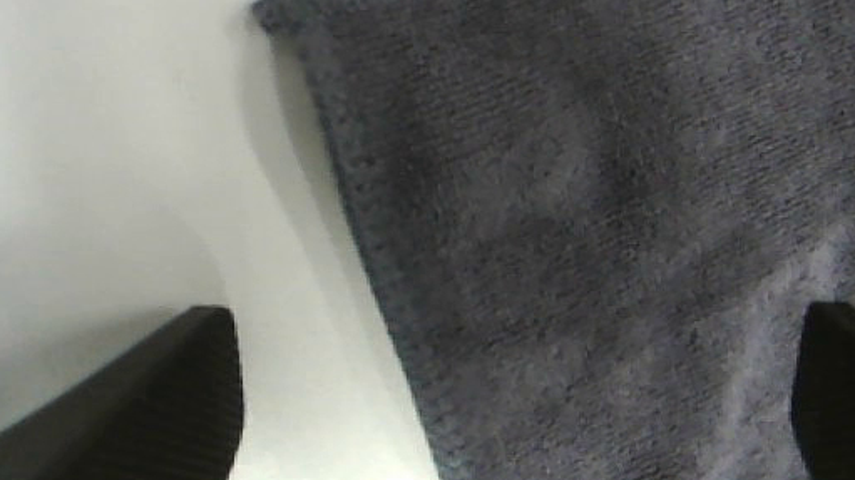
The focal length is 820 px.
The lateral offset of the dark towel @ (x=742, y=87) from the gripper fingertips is 45 millimeters to the right.
